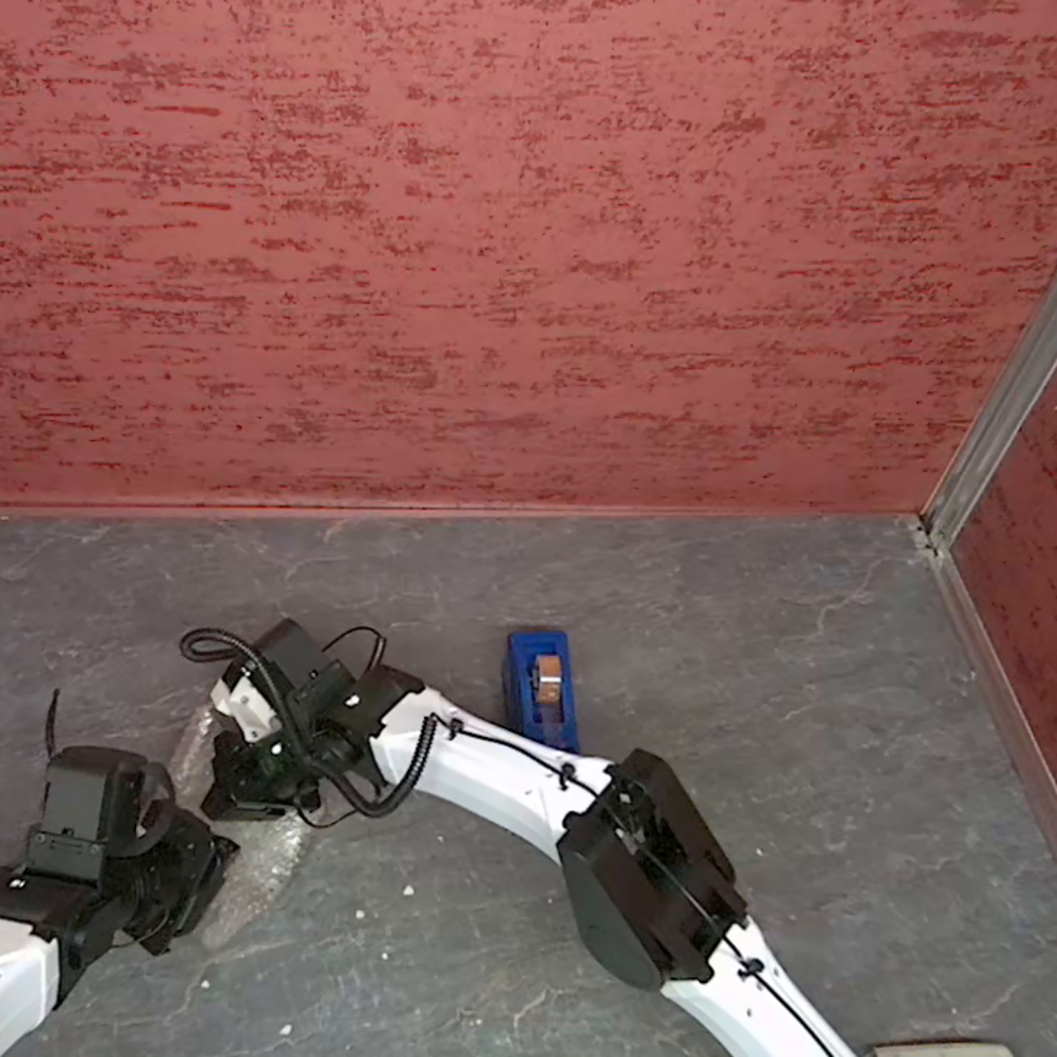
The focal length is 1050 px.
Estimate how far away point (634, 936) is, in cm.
62.9
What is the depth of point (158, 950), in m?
0.782
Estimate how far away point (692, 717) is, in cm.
106.2
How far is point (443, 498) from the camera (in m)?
1.252
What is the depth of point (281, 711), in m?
0.823
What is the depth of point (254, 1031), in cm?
86.3
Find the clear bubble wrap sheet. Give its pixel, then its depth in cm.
(264, 850), 93.6 cm
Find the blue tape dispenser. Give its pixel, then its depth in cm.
(543, 692), 100.4 cm
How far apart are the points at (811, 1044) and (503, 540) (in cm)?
67.9
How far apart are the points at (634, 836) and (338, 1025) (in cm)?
32.8
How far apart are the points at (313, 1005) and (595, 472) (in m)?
0.672
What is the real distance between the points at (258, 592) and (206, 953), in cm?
41.9
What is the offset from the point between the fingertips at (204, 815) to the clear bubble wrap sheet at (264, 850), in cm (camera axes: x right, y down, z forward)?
5.9, 2.5, -3.2
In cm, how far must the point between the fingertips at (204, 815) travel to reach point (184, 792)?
2.8
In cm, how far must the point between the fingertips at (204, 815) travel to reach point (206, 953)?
13.2
